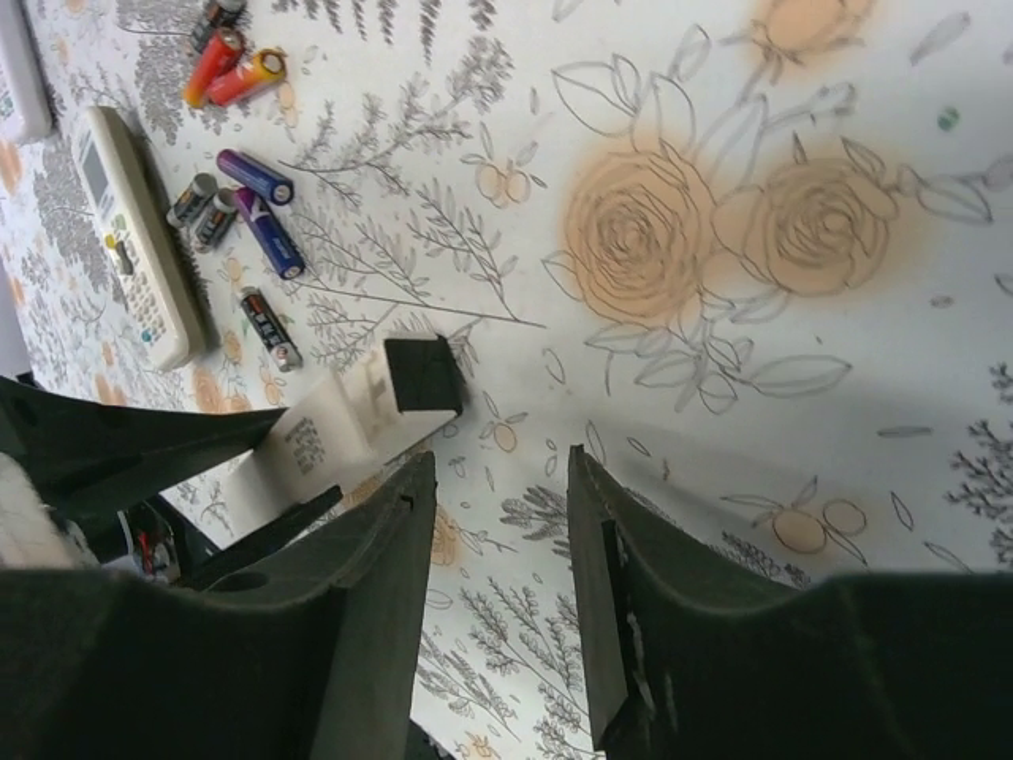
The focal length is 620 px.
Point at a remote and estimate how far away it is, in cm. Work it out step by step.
Pixel: (135, 236)
Edge pixels: (83, 109), (186, 361)
Span in the image = √((186 - 83)² + (361 - 109)²) = 272 px
Actual span ≈ 13.3 cm
Depth = focal length · actual span / span in the image = 620 · 13.3 / 272 = 30.3 cm
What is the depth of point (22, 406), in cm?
13.6
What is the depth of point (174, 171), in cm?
30.5
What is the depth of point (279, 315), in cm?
27.2
